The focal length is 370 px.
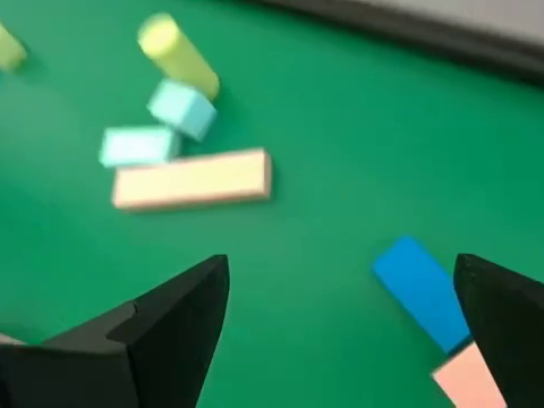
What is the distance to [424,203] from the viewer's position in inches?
8.71

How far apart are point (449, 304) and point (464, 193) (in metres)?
0.07

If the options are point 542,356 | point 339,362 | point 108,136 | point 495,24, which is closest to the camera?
point 542,356

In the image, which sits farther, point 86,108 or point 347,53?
point 86,108

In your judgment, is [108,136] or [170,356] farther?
[108,136]

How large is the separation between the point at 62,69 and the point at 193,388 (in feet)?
1.27

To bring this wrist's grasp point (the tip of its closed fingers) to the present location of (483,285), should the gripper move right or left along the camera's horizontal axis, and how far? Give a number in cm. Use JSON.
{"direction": "right", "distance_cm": 3.2}

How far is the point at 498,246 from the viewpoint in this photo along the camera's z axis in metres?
0.20

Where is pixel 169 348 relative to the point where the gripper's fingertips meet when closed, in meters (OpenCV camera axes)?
(-0.040, 0.008, -0.036)

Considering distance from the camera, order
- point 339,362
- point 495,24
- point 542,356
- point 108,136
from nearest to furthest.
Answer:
point 542,356, point 339,362, point 495,24, point 108,136

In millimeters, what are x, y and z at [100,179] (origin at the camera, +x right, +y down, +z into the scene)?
(-141, -20, 316)

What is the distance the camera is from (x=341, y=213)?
237mm

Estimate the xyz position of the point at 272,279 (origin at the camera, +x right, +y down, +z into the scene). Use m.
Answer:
(0.001, 0.049, 0.240)

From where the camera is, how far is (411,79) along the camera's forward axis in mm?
250

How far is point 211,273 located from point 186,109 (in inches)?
7.98

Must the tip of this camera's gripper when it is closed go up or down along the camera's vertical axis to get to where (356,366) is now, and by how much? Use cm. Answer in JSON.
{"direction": "down", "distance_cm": 7.5}

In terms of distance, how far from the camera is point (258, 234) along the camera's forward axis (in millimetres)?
253

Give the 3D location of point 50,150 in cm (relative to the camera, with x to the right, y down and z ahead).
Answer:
(-19.8, -4.8, 34.5)

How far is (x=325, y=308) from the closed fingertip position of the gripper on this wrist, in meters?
0.12

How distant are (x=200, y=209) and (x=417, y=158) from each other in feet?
0.52

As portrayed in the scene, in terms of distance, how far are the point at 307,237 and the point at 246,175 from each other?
0.195ft

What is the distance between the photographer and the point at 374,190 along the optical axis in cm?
23.4

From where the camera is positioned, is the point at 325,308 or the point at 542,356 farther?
the point at 325,308

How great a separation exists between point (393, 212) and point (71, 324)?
0.24m

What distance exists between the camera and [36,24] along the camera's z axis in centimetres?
41.2

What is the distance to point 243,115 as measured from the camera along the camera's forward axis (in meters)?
0.29

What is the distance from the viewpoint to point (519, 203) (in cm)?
20.2
